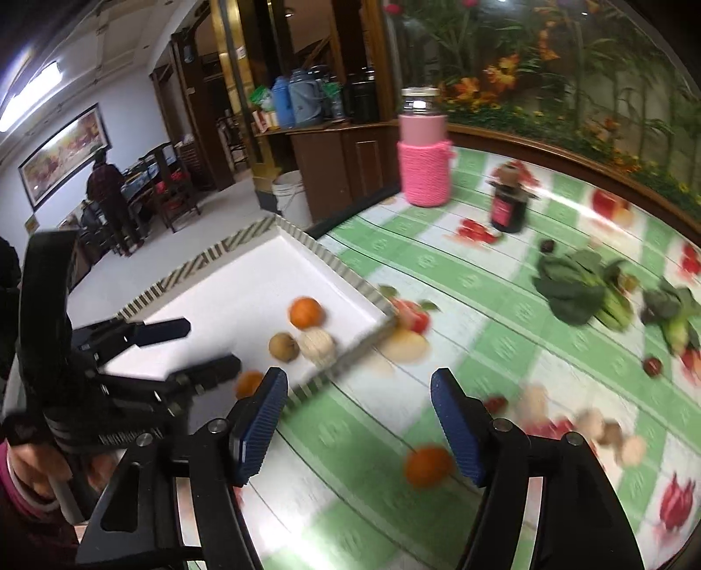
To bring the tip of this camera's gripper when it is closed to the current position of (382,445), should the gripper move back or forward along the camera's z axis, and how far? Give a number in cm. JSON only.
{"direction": "forward", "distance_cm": 4.6}

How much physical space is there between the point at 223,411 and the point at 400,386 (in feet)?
0.501

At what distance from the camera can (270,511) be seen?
0.143 meters

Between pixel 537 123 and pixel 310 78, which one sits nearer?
pixel 537 123

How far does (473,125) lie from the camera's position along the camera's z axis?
91.3 cm

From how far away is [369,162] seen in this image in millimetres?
1305

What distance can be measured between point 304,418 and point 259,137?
83.25 inches

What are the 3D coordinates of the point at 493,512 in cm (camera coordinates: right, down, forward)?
(3.1, 4.8, 4.1)

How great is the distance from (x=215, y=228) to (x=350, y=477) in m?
2.596

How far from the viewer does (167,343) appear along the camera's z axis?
0.832 feet

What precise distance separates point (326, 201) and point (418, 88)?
139.4 centimetres

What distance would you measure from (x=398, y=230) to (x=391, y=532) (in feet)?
1.121

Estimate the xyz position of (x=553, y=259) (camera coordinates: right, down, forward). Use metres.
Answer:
(0.223, -0.048, 0.246)

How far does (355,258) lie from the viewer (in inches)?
12.93

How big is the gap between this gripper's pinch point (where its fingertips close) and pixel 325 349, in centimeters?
9.0

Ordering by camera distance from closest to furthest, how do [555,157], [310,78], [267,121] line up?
1. [555,157]
2. [310,78]
3. [267,121]

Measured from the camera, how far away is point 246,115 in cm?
161.2

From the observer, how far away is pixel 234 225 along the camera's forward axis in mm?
2188

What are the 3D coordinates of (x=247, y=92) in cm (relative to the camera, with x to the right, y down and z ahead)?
(-79.8, -151.9, 140.0)

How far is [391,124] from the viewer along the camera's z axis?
1120 millimetres

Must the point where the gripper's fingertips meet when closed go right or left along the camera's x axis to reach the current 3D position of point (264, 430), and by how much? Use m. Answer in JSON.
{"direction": "left", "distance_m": 0.034}

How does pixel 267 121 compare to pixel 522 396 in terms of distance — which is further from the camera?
pixel 267 121

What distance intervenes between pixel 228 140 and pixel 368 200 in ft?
14.703

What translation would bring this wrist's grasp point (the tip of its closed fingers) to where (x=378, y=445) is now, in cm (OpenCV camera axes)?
(1.4, 6.7, 4.7)

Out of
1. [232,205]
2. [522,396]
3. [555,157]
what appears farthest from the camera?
[232,205]

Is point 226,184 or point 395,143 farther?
point 226,184

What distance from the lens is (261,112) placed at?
1.454 m
